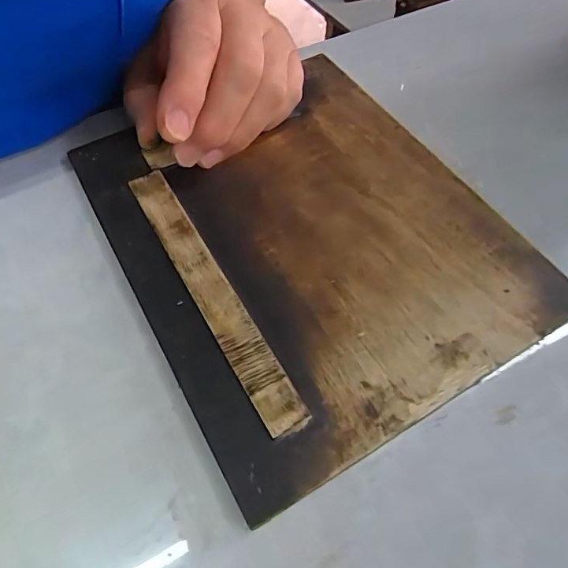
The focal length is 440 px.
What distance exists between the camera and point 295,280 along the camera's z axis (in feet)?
0.610

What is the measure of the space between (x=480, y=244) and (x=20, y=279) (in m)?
0.206

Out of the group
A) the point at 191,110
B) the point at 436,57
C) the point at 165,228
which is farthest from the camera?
the point at 436,57

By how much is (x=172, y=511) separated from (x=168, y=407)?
0.035 m

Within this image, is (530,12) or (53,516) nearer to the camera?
(53,516)

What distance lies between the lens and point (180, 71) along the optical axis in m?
0.173

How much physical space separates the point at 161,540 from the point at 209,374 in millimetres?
56

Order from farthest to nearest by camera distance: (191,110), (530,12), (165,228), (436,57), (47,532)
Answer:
(436,57) > (530,12) > (165,228) > (191,110) > (47,532)

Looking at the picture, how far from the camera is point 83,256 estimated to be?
199mm

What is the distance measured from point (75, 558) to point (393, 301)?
0.481ft

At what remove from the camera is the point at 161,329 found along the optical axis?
0.177 meters

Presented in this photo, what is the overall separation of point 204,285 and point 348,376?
69 millimetres

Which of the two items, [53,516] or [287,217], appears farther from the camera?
[287,217]

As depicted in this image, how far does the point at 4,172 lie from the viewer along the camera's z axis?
0.731 feet

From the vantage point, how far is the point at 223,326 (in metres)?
0.174

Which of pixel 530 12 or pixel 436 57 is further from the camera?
pixel 436 57

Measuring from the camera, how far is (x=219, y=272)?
0.186 m

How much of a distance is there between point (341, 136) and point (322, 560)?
18.9cm

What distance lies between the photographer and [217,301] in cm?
17.9

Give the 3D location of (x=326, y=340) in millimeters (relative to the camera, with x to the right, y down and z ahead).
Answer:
(16, 22, 174)

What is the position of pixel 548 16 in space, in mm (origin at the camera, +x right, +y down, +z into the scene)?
(190, -193, 324)

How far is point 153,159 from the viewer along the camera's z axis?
21.6 centimetres

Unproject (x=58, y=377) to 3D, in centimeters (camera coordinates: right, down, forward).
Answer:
(-9.0, 3.7, 17.0)
